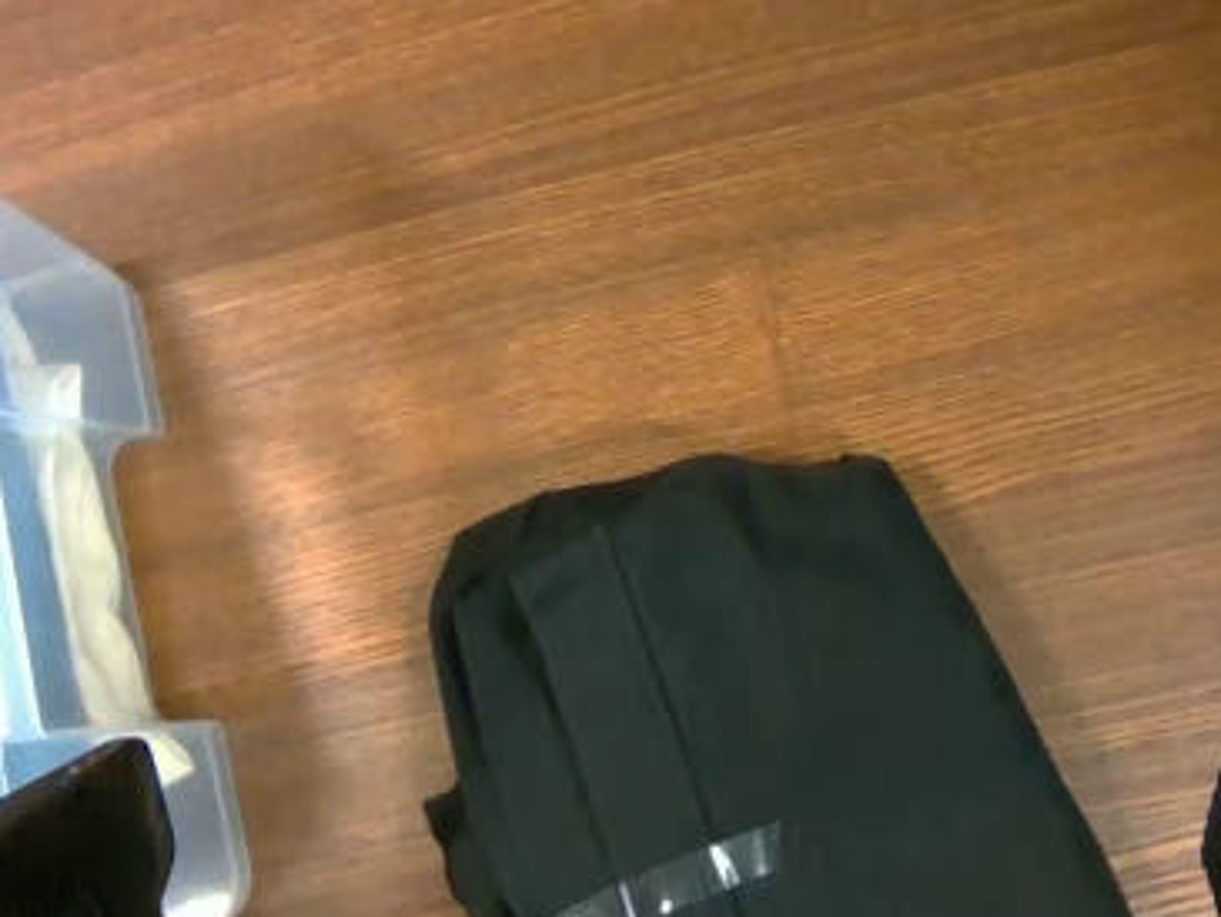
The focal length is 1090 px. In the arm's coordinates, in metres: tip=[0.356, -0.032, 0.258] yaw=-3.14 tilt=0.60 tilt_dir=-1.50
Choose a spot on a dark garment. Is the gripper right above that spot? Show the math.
Dark garment: pixel (717, 657)
Spot straight below the gripper: (747, 650)
Gap right in the picture ≈ -0.009 m
Gap up in the picture ≈ -0.002 m
Picture right, in the arm's axes = (cos(yaw), sin(yaw)) = (cos(-3.14), sin(-3.14)) = (-1.000, -0.002)
Picture up, in the arm's axes = (-sin(yaw), cos(yaw)) = (0.002, -1.000)
Move = gap right × picture right + gap up × picture up = -0.009 × (-1.000, -0.002) + (-0.002) × (0.002, -1.000) = (0.009, 0.002) m
New position = tip + move = (0.356, -0.032) + (0.009, 0.002) = (0.365, -0.030) m
Distance to move = √(0.009² + 0.002²) = 0.009 m
Lined up (within 0.02 m)? 0.009 < 0.02, so yes
